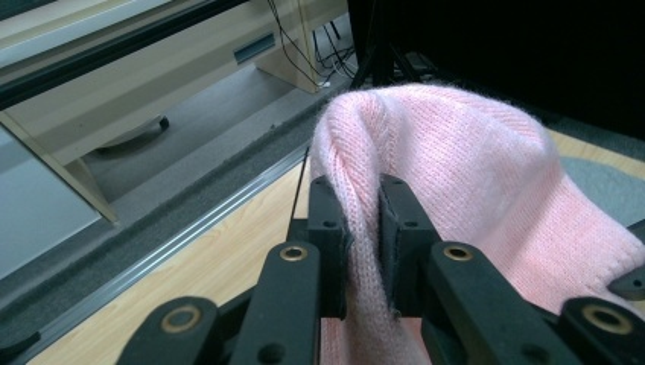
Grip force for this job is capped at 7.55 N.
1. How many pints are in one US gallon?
8 pints
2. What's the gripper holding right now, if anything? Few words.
A pink knitted item
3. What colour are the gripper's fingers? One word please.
Black
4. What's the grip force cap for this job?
The grip force is capped at 7.55 N.
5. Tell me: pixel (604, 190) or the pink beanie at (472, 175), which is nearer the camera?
the pink beanie at (472, 175)
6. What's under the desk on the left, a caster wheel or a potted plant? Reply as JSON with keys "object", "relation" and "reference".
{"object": "caster wheel", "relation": "under", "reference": "desk"}
